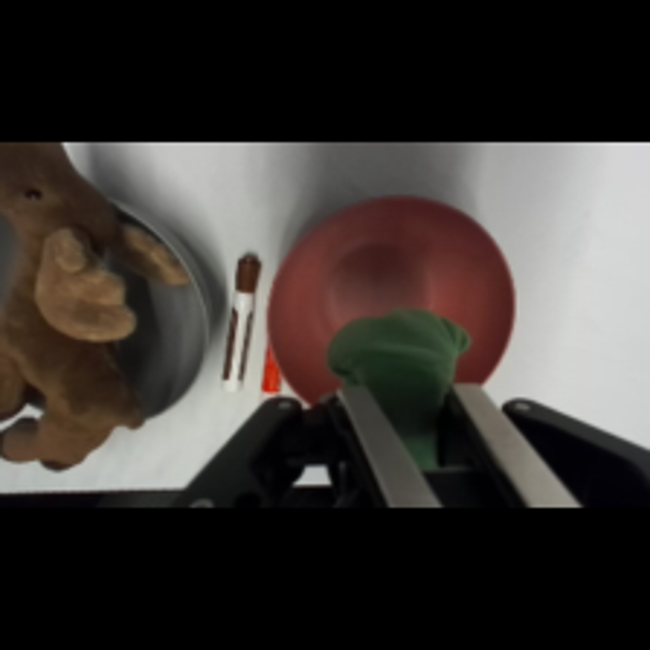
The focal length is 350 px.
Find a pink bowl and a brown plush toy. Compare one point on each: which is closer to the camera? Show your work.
Pink bowl: pixel (393, 282), depth ~ 29.0 cm
Brown plush toy: pixel (65, 306), depth ~ 18.4 cm
Comparison: 18.4 < 29.0
Answer: brown plush toy
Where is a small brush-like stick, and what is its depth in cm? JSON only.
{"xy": [245, 311], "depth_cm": 28.9}
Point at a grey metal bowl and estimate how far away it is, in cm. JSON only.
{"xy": [181, 340], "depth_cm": 30.9}
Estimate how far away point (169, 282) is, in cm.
25.1
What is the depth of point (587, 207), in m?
0.276
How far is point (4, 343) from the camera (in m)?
0.200
